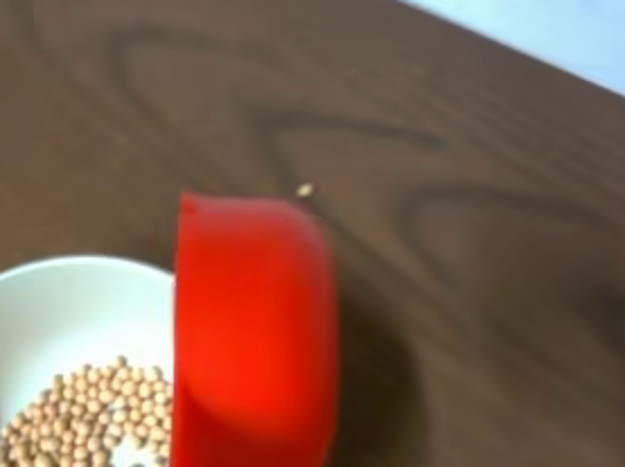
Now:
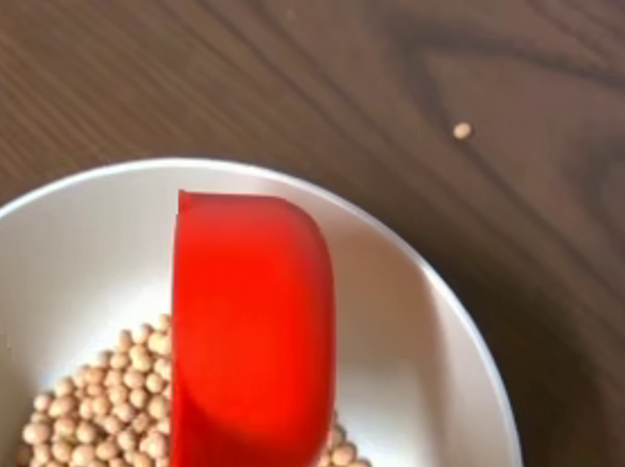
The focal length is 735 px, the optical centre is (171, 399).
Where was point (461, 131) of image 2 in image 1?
[305, 190]
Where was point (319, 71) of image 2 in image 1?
[197, 157]
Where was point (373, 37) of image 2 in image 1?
[236, 126]
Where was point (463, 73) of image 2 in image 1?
[305, 146]
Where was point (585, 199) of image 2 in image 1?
[401, 233]
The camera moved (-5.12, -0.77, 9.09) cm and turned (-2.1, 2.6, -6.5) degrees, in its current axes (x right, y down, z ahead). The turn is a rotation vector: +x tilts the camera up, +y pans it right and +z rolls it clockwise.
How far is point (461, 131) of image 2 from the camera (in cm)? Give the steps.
Match in image 1: (305, 190)
Lens distortion: small
Corrected for the turn = (305, 190) rotated by (2.1, -2.6, 6.5) degrees = (296, 177)
Shift in x = 296 - 461 = -165 px
Pixels from centre = 296 - 171 = 125 px
Depth = (focal length · move right - pixels from centre · move ahead) / shift = (735 · (-5.12) - 125 · 9.09) / (-165) = (-3763.2 - 1136.25) / (-165) = -4899.45 / (-165) = 29.7 cm
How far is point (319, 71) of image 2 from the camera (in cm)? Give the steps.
Match in image 1: (197, 157)
Lens distortion: small
Corrected for the turn = (197, 157) rotated by (2.1, -2.6, 6.5) degrees = (193, 130)
Shift in x = 193 - 319 = -126 px
Pixels from centre = 193 - 171 = 22 px
Depth = (focal length · move right - pixels from centre · move ahead) / shift = (735 · (-5.12) - 22 · 9.09) / (-126) = (-3763.2 - 199.98) / (-126) = -3963.18 / (-126) = 31.5 cm
